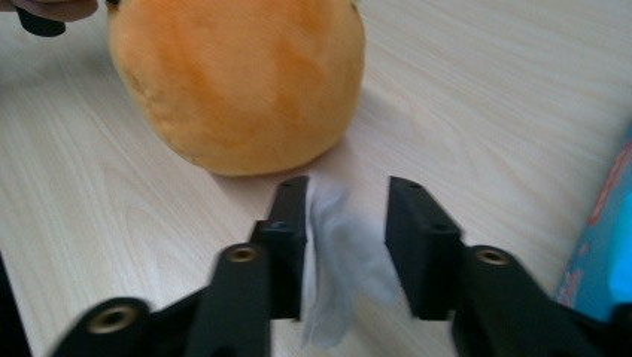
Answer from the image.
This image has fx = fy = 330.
Input: Could you figure out which of the wipe near x=339, y=252 and the toy near x=239, y=82 is farther away?
Output: The wipe.
Input: Pixel x=33, y=174 and pixel x=465, y=338: which is further from the camera?
Output: Pixel x=33, y=174, I'd say.
Input: Estimate depth: pixel x=504, y=211. [centimetres]
Output: I'd estimate 17.7 cm.
